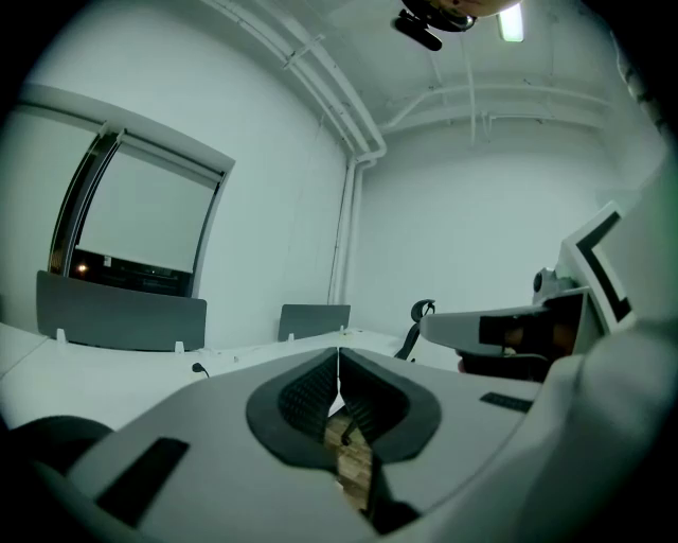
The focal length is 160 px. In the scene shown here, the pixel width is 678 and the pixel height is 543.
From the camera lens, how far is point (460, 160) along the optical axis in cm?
138.0

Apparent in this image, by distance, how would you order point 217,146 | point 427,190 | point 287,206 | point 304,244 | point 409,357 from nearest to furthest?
point 217,146 → point 287,206 → point 304,244 → point 409,357 → point 427,190

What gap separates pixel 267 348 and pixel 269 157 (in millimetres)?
1224

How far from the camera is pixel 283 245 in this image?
1.07 m

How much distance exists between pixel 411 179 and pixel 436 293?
1.33 meters

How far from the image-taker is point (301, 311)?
1068mm

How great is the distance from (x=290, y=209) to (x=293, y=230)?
15.9 cm

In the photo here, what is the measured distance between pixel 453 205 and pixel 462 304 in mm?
1001

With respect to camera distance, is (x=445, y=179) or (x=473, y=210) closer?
(x=473, y=210)

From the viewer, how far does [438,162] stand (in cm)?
151.5

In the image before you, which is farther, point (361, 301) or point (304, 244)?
point (361, 301)

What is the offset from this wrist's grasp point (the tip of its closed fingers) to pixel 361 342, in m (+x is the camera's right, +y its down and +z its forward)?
(0.171, 0.506, 1.084)

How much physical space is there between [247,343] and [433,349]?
1.54m

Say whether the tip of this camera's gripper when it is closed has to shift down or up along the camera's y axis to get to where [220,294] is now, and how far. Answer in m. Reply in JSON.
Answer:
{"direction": "down", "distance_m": 0.070}

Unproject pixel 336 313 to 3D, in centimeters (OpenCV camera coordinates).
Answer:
(-2.3, 37.8, 139.8)

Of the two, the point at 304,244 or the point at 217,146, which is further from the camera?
the point at 304,244

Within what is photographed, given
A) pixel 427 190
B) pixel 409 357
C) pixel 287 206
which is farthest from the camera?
pixel 427 190

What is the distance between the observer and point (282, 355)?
765 mm

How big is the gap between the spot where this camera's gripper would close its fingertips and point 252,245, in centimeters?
95.5

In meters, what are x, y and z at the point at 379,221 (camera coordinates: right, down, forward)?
(0.472, -0.577, 1.778)

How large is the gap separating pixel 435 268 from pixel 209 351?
1.76 meters

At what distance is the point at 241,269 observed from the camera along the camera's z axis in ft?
2.71

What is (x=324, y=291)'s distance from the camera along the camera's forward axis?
4.803 feet

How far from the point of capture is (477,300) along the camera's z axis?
1167 mm

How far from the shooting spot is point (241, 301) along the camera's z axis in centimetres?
82.7

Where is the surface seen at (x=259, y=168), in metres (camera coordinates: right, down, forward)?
(-0.511, -0.659, 0.863)

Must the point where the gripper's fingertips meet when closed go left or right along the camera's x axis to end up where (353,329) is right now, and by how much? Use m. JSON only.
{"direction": "right", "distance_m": 0.141}
